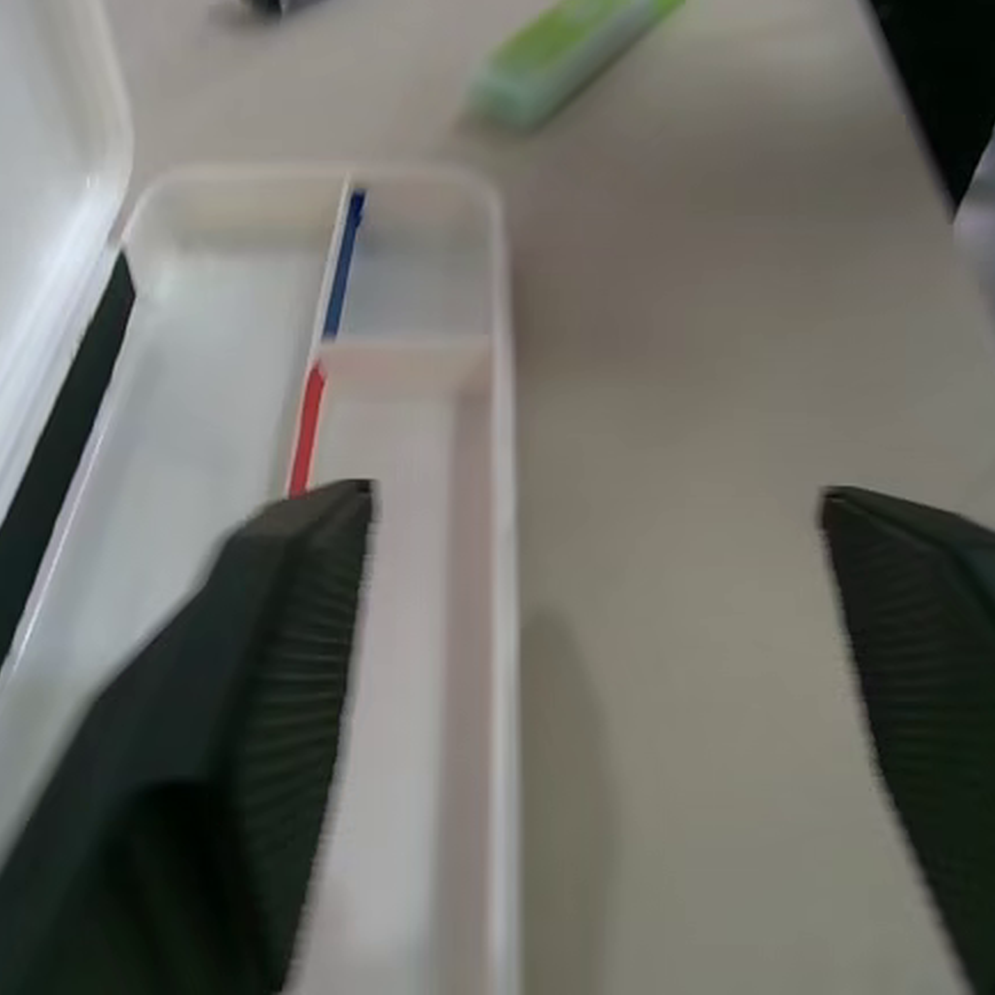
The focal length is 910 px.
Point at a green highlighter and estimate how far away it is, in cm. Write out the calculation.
Position in the image: (583, 28)
Edge pixels: (558, 1), (609, 65)
Size in the image = sqrt((609 - 558)^2 + (65 - 1)^2) = 82 px
Real size ≈ 2.7 cm
Distance = focal length * real size / size in the image = 910 * 2.7 / 82 = 30.0 cm
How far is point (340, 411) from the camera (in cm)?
18.7
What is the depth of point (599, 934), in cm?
12.9
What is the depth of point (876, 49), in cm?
30.8
